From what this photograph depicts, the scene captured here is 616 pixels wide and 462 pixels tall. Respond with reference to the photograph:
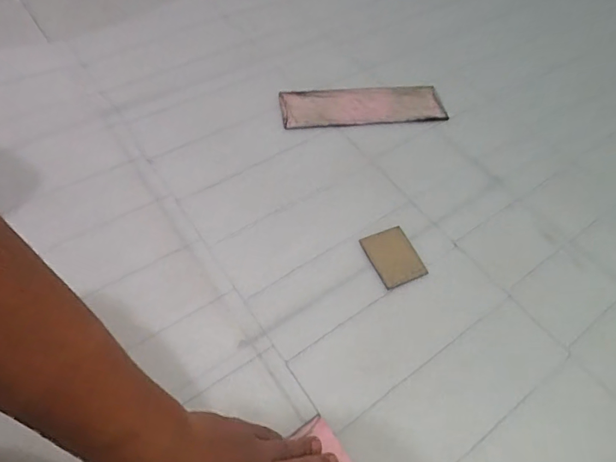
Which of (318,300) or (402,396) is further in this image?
(318,300)

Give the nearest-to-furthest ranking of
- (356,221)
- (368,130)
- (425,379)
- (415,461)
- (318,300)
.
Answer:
(415,461), (425,379), (318,300), (356,221), (368,130)

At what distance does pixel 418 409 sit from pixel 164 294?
28.6cm

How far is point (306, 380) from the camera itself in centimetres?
41.6

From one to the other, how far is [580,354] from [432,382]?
6.48 inches

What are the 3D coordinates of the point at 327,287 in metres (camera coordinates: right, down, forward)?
(0.022, 0.064, 0.477)

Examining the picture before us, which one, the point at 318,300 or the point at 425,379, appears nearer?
the point at 425,379

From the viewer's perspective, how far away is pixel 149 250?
48.9 centimetres

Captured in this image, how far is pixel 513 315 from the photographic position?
1.531 ft

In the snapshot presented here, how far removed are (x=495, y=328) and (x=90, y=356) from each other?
15.49 inches

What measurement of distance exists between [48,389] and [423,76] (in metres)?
0.91

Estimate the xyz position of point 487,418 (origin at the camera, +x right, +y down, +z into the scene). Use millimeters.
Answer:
(171, 178, 401)

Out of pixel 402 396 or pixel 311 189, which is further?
pixel 311 189

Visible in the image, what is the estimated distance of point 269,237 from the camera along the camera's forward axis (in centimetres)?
51.7

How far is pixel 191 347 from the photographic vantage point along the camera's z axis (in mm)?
422

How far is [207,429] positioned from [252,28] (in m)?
0.73

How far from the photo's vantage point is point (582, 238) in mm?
534

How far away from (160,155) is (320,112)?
9.51 inches

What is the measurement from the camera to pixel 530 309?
47.1 centimetres

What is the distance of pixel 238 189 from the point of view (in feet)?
1.83

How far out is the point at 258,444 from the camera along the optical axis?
1.055 feet

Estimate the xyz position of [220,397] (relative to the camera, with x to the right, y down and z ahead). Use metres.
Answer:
(-0.082, 0.156, 0.395)

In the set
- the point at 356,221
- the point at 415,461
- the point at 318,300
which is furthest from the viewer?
the point at 356,221
